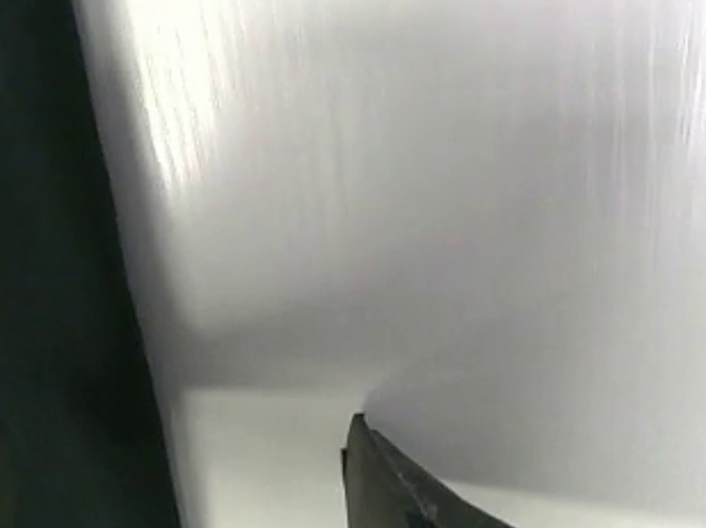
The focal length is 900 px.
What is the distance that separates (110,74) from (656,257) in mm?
78

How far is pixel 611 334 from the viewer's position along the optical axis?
131 millimetres

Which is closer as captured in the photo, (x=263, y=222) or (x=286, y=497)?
(x=263, y=222)

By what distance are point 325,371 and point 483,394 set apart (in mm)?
24

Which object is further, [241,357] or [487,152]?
[241,357]

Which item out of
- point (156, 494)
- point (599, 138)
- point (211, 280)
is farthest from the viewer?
point (156, 494)

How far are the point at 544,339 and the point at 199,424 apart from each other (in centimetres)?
6.0

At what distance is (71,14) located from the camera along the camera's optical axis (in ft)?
0.400

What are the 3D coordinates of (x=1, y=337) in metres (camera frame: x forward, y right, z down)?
(0.152, -0.063, 0.013)

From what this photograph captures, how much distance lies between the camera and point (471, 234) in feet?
0.417

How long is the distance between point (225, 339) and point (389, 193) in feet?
0.124

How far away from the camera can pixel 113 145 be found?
13.1cm

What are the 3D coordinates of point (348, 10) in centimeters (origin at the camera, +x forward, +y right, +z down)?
(11.6, -0.1, -3.2)

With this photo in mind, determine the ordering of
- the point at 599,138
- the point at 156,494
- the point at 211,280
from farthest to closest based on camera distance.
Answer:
the point at 156,494 → the point at 211,280 → the point at 599,138

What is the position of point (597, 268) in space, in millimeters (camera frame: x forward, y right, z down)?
(126, 32, 1)

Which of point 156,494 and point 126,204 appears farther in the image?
point 156,494

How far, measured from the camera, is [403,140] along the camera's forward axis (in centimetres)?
12.3

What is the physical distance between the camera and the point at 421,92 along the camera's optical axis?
119 mm

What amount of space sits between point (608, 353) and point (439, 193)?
0.110ft

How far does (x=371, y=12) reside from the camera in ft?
0.378

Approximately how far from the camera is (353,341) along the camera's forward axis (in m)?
0.140

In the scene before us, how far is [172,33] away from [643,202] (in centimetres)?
6.5

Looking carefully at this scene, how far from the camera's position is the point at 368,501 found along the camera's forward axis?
125 mm
